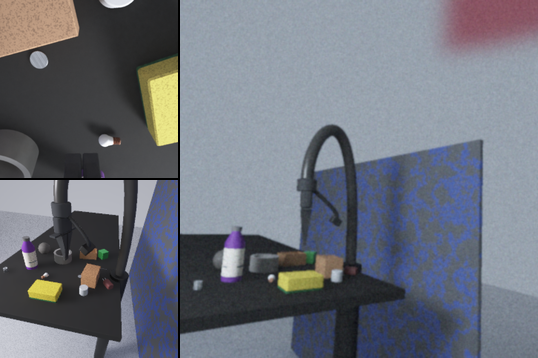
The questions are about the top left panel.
1. am I lined up on the coin located at <39, 59> to within 3.1 centimetres
No.
2. am I lined up on the box located at <8, 25> to within 5 centimetres
No.
3. How much lateral travel brings the tool tip in line with the roll of tape located at <2, 170>?
14.1 centimetres left.
4. Is the bulb located at <108, 140> on the gripper's right or left side?
Right.
5. Find the depth of the coin located at <39, 59>.
17.6 centimetres.
